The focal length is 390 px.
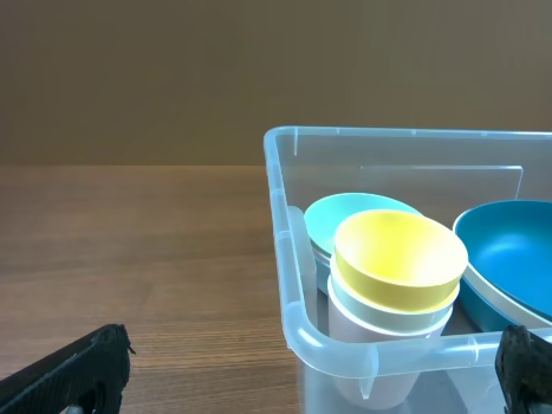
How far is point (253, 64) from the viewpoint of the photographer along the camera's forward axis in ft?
1.789

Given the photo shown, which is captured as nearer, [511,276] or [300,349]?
[300,349]

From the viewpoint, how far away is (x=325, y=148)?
377 millimetres

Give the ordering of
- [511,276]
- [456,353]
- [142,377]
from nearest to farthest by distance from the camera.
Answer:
1. [456,353]
2. [142,377]
3. [511,276]

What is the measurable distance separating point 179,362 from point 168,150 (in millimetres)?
379

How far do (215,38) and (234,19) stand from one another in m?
0.036

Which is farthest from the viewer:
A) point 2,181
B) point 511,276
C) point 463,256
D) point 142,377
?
point 2,181

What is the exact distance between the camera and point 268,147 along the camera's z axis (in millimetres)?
333

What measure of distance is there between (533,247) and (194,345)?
341 mm

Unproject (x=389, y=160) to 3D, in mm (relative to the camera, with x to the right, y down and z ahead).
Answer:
(117, -48, 387)

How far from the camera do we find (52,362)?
0.077 metres

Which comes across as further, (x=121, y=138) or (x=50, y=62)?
(x=121, y=138)

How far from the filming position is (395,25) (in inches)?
20.73

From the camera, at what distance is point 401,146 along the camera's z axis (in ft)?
1.248

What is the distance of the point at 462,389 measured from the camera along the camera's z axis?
0.614 ft

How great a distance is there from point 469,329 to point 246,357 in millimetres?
188

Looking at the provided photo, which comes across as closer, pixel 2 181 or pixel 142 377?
pixel 142 377

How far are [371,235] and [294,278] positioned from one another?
71 millimetres

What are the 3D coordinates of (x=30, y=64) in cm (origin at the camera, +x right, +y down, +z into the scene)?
(-31.9, -18.6, 53.3)

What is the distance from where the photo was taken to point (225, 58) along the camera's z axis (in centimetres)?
54.0

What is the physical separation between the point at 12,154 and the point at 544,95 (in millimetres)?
833

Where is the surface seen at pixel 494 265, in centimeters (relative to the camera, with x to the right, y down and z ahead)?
(21.3, 5.7, 35.2)

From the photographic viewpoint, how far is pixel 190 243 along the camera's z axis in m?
0.435
